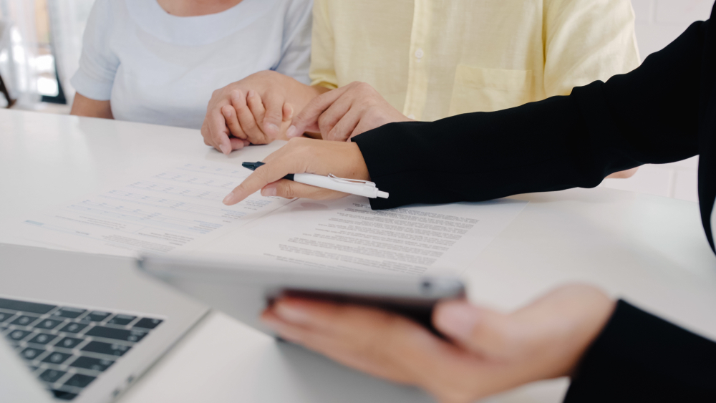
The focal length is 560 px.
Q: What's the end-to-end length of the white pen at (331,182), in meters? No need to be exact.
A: 0.13 m
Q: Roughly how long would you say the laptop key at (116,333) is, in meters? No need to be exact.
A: 0.03 m
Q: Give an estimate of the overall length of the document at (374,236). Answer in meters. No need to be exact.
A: 0.26 m
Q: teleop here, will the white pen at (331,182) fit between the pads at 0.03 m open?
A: yep
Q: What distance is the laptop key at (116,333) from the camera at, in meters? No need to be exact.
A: 0.31 m
